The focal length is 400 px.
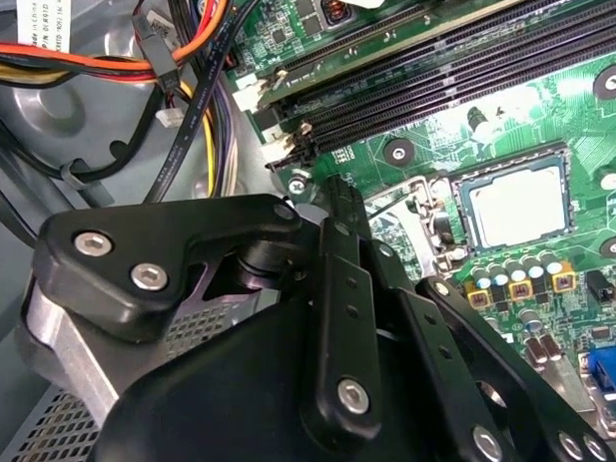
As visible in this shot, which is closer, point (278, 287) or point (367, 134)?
point (278, 287)

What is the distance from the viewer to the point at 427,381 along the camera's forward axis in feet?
0.254

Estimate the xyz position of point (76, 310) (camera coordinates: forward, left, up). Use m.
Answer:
(0.070, 0.041, -0.014)

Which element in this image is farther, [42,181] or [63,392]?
[42,181]

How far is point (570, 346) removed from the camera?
208 mm

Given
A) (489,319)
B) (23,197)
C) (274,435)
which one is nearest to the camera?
(274,435)

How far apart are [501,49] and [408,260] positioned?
0.313 feet

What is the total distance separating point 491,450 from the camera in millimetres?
65

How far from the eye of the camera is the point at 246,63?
141 millimetres

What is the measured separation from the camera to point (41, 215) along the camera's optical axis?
181 mm

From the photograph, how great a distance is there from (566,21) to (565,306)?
0.134 m

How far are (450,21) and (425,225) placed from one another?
0.086m

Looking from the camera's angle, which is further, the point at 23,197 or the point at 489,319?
the point at 489,319

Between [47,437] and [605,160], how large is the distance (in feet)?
0.726

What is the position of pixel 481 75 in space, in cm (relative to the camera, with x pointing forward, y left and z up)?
(13.2, -5.9, 5.3)

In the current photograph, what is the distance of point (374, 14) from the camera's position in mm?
125

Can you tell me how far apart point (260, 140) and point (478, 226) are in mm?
97

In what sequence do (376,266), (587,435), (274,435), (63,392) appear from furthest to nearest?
(63,392)
(376,266)
(587,435)
(274,435)

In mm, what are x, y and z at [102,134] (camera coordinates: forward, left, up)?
(174, 92, 43)

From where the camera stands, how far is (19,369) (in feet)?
0.493

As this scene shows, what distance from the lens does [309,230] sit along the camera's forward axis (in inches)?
4.74

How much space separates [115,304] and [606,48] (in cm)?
15.8

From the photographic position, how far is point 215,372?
0.065 metres
